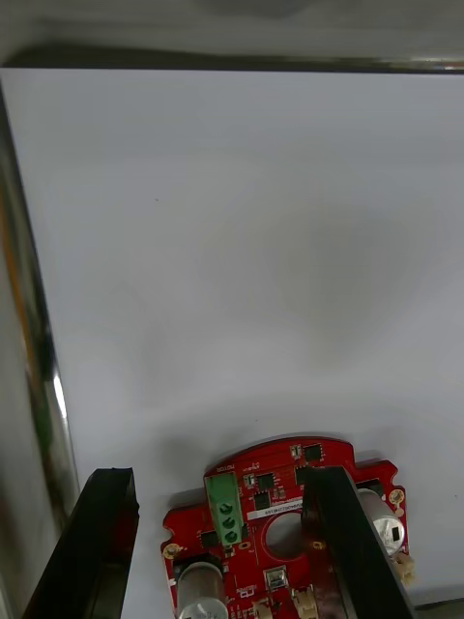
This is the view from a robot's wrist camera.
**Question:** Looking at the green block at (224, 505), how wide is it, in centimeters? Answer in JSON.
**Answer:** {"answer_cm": 1.0}

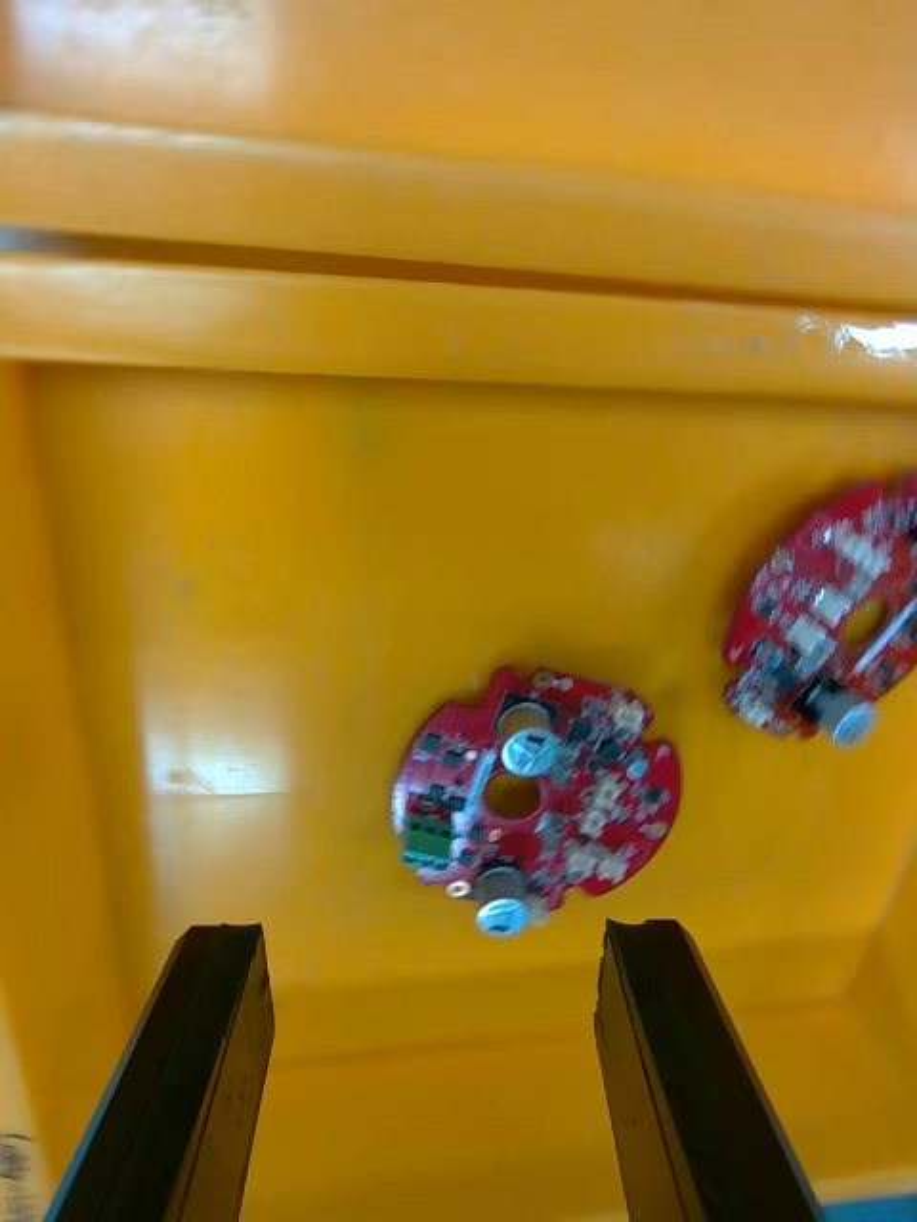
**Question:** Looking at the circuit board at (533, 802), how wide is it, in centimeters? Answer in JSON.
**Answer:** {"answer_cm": 9.1}

